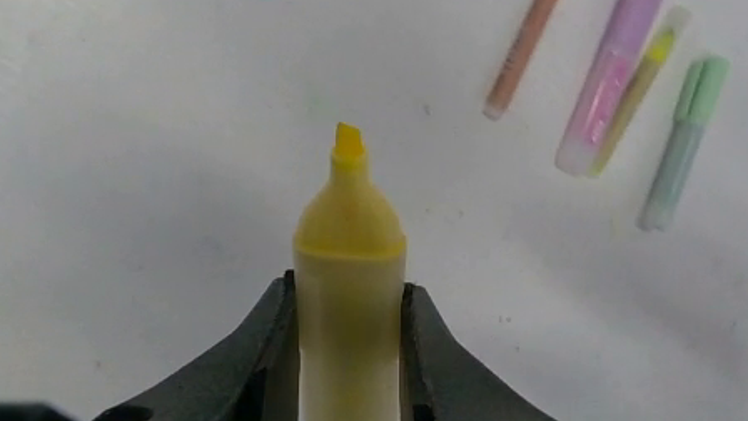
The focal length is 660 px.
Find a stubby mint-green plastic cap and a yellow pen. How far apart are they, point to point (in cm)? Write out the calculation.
Stubby mint-green plastic cap: at (707, 77), depth ≈ 42.0 cm
Yellow pen: at (677, 19), depth ≈ 41.6 cm
Offset in the image plane ≈ 4.2 cm
Depth offset = 42.0 − 41.6 = 0.4 cm
Distance = √(offset in the image plane² + depth offset²) = √(4.2² + 0.4²) = 4.2 cm
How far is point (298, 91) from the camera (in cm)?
32.1
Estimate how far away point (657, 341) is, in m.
0.481
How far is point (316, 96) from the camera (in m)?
0.325
